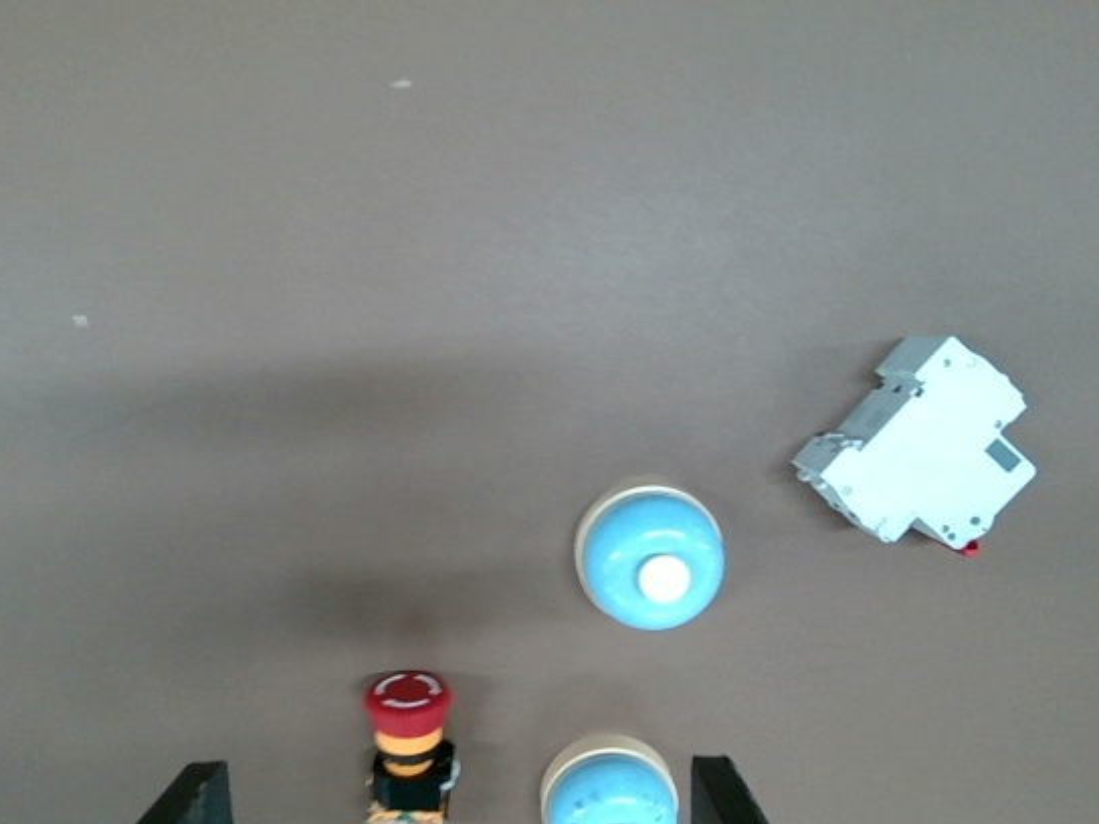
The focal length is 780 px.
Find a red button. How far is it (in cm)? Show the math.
Location: (407, 705)
Opposite edges: (364, 703), (449, 703)
Span in pixels = 449 - 364 = 85 px
True span ≈ 3.7 cm
Distance from the camera = focal length * true span / span in pixels = 780 * 3.7 / 85 = 34.0 cm
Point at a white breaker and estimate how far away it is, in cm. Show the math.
Location: (922, 459)
Opposite edges: (861, 526), (1000, 374)
Span in pixels = sqrt((1000 - 861)^2 + (526 - 374)^2) = 206 px
True span ≈ 7.9 cm
Distance from the camera = focal length * true span / span in pixels = 780 * 7.9 / 206 = 29.9 cm
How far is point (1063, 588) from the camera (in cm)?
35.5
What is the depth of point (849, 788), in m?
0.376
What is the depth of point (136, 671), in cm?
36.2
